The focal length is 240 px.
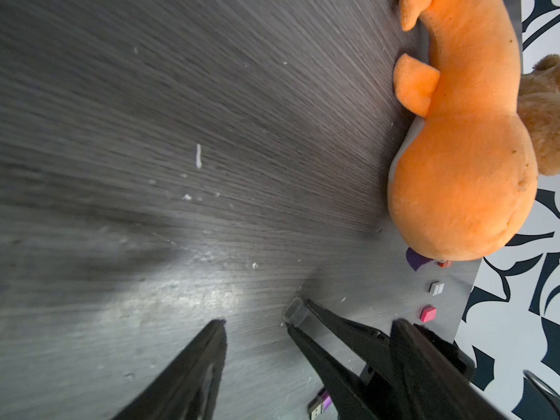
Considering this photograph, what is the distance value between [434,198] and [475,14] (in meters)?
0.119

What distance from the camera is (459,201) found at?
0.497ft

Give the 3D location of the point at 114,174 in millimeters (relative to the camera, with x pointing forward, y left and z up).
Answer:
(93, 60, 12)

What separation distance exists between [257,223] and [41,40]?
0.325 feet

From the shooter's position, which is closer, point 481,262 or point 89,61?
point 89,61

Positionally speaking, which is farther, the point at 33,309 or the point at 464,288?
the point at 464,288

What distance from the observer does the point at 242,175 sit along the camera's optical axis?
122 millimetres

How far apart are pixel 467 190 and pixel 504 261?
791 millimetres

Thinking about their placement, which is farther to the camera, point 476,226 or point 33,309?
point 476,226

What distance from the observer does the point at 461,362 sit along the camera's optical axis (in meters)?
0.138

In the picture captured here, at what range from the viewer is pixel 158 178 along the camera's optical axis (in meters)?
0.101

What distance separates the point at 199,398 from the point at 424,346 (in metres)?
0.077

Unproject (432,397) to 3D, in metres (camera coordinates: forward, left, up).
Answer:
(0.064, -0.043, -0.050)

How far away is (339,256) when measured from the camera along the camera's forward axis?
0.192 m

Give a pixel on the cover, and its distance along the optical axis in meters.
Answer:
(294, 312), 0.176 meters

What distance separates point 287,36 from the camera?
11.6cm

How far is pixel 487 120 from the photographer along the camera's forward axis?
149 millimetres

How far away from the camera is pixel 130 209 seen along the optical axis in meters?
0.099
